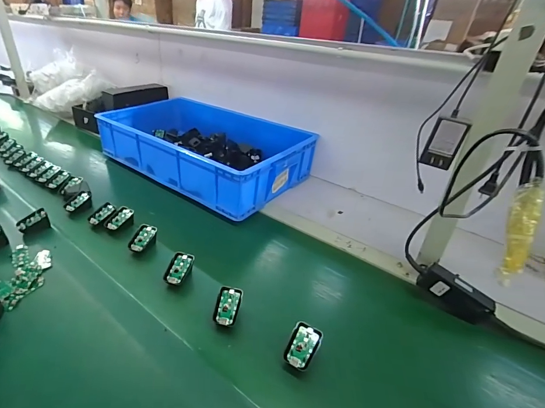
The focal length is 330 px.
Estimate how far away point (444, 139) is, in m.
0.530
